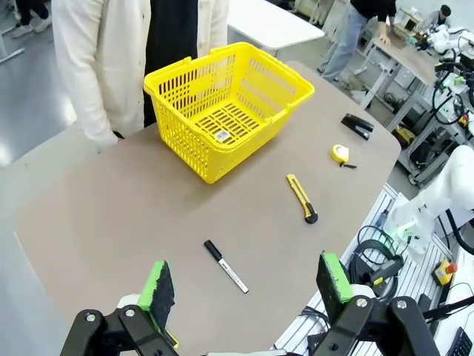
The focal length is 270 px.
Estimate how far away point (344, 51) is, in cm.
230.5
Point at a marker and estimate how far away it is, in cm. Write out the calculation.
Pixel: (208, 244)
Endpoints: (206, 241), (247, 292)
Span in the image = √((247 − 206)² + (292 − 241)²) = 65 px
Real span ≈ 13.7 cm
Depth = focal length × real span ÷ span in the image = 270 × 13.7 ÷ 65 = 56.9 cm
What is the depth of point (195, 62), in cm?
59.4
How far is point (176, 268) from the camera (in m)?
0.518
